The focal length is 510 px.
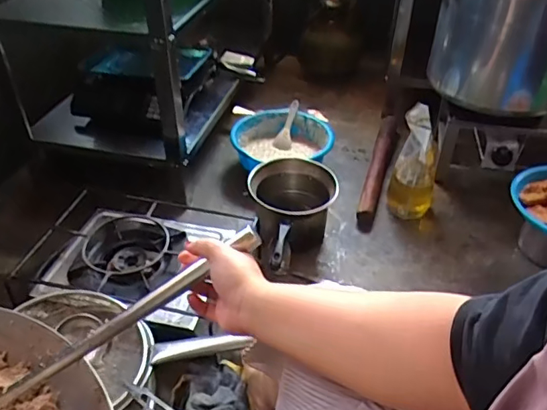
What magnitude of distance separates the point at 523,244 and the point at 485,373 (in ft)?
3.474

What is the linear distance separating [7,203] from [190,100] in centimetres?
57.3

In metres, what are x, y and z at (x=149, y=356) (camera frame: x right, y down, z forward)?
(-0.205, 0.251, 0.852)

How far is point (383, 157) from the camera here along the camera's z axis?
1450 millimetres

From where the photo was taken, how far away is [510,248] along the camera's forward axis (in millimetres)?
1277

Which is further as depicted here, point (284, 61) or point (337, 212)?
point (284, 61)

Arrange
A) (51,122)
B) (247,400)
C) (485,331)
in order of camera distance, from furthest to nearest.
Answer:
(51,122) → (247,400) → (485,331)

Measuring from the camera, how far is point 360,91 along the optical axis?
6.350 feet

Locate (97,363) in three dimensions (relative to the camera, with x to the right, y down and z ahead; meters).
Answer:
(-0.301, 0.272, 0.880)

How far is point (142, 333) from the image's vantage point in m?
0.884

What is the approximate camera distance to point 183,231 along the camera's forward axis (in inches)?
43.34

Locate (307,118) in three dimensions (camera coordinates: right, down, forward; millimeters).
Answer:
(106, -272, 1606)

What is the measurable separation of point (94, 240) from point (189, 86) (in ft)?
1.868

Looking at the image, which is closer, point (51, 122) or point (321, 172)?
point (321, 172)

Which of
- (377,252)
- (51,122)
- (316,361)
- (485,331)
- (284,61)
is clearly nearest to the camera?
(485,331)

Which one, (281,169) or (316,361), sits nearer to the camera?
(316,361)

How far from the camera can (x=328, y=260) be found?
4.029 feet

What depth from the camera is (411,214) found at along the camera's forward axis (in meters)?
1.342

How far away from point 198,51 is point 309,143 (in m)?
0.424

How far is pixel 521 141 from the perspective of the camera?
4.434ft

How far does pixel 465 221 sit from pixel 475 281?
21.1cm

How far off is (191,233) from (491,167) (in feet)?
2.601

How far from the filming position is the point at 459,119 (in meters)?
1.358
